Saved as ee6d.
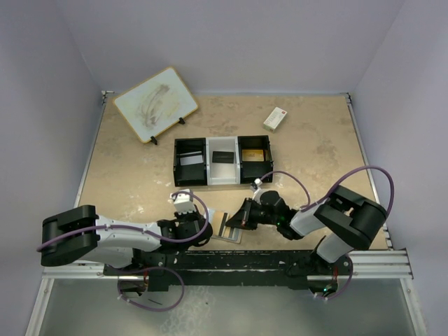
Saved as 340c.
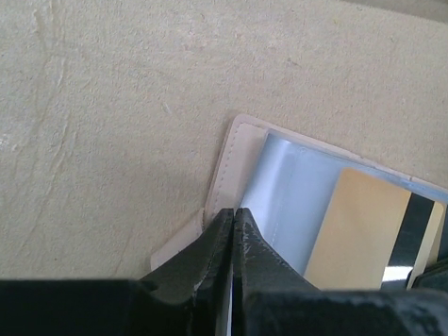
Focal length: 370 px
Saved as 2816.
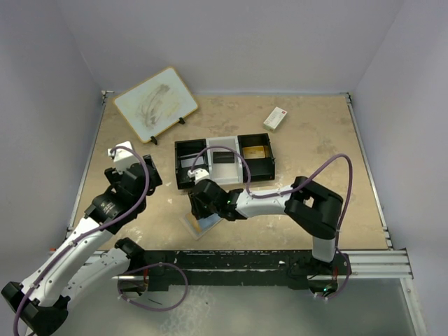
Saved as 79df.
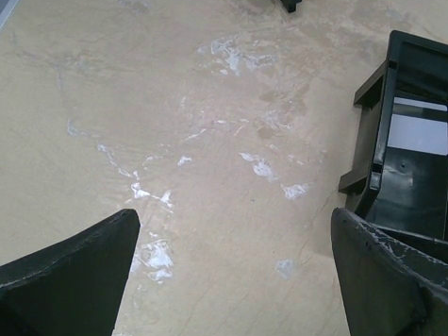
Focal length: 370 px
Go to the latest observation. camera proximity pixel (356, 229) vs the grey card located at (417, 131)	pixel (356, 229)
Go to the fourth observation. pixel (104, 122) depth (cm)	35
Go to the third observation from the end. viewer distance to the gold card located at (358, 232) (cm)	16
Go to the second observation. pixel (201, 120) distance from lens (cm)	15
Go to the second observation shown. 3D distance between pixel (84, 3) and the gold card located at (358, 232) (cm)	15
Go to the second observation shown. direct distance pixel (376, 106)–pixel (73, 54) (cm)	14
